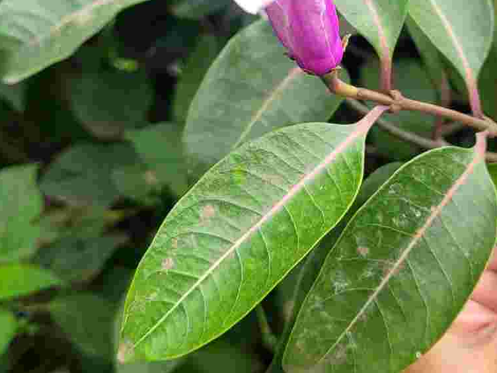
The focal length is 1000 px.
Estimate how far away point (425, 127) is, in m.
0.369
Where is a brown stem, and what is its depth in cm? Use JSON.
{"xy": [450, 114], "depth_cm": 26.1}
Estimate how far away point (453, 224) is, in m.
0.252
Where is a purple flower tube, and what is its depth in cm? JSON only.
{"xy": [309, 24], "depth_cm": 22.9}
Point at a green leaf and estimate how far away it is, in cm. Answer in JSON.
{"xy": [240, 235], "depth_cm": 23.2}
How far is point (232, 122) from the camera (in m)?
0.290
